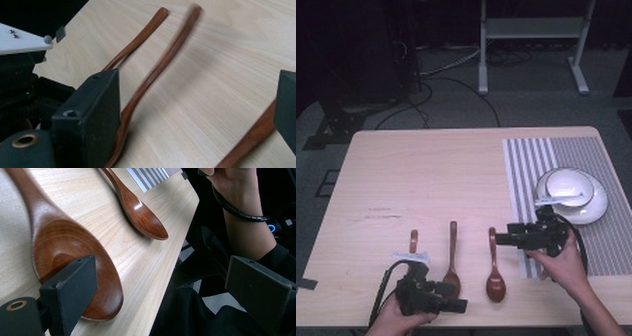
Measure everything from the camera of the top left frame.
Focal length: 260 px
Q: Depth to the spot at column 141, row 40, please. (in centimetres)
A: 30.9
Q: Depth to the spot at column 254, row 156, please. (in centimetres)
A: 16.3
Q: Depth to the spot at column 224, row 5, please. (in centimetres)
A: 25.3
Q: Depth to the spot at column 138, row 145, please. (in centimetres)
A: 23.2
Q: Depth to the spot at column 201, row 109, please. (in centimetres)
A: 20.8
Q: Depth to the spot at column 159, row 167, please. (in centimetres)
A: 20.6
